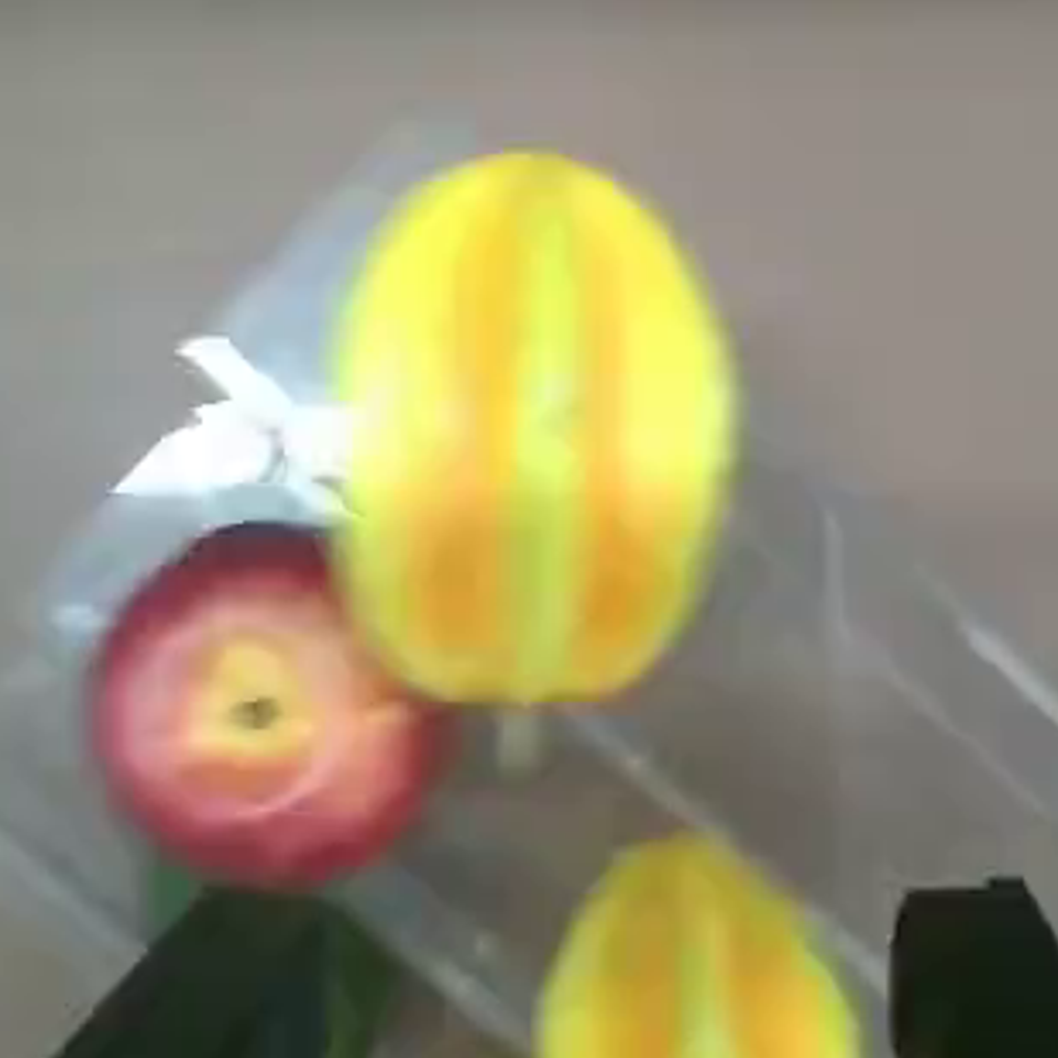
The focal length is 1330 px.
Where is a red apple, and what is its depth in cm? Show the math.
Pixel: (258, 741)
Edge pixels: (150, 576), (359, 864)
Size in the image = √((359 − 150)² + (864 − 576)²) = 356 px
Actual size ≈ 7.5 cm
Distance = focal length × actual size ÷ size in the image = 1330 × 7.5 ÷ 356 = 28.0 cm
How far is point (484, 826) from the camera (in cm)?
43.3
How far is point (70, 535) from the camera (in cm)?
41.1
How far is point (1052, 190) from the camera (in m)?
0.457
